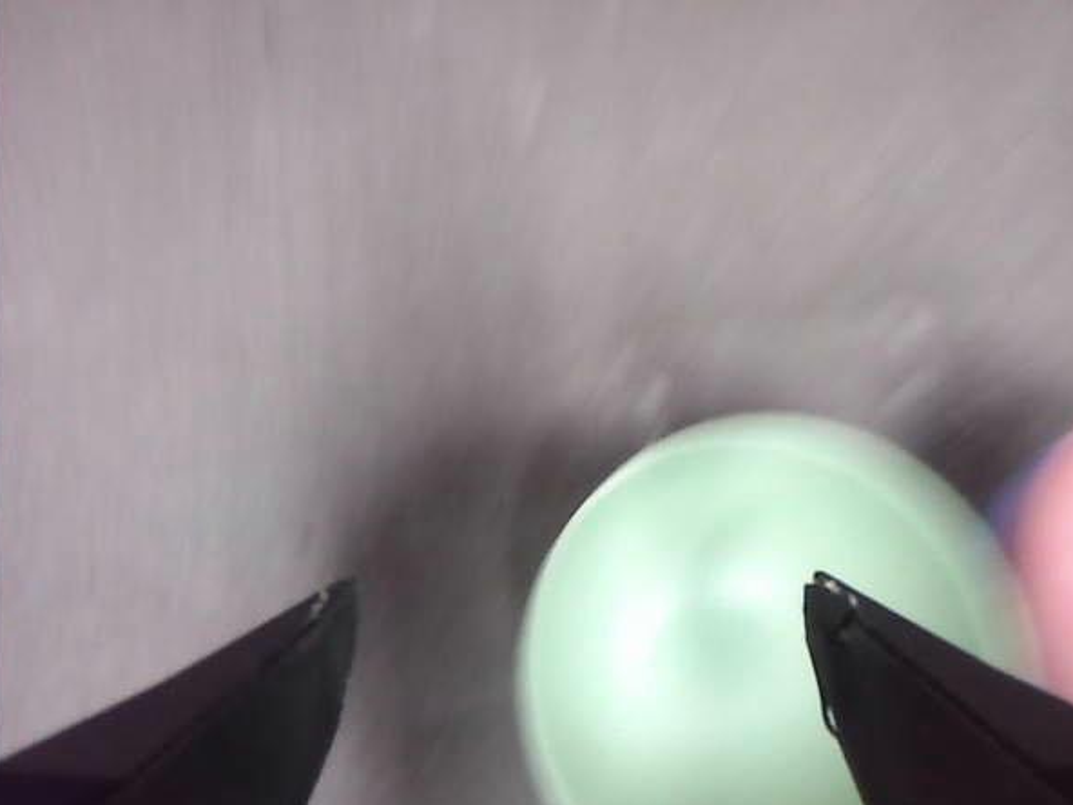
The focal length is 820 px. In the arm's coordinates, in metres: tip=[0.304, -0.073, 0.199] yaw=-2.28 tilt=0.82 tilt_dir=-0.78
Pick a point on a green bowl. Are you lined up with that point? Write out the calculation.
Green bowl: at (751, 635)
Where the gripper would land, going straight down: (550, 710)
Offset right in the picture ≈ 0.078 m
Offset up in the picture ≈ 0.035 m
Picture right, in the arm's axes = (cos(yaw), sin(yaw)) = (cos(-2.28), sin(-2.28)) = (-0.651, -0.759)
Picture up, in the arm's axes = (-sin(yaw), cos(yaw)) = (0.759, -0.651)
Move = offset right * picture right + offset up * picture up = 0.078 * (-0.651, -0.759) + 0.035 * (0.759, -0.651) = (-0.024, -0.082) m
Goal = tip + move = (0.304, -0.073) + (-0.024, -0.082) = (0.280, -0.155) m
Length of the move = sqrt((-0.024)^2 + (-0.082)^2) = 0.085 m
Lined up (within 0.02 m)? 0.085 >= 0.02, so no
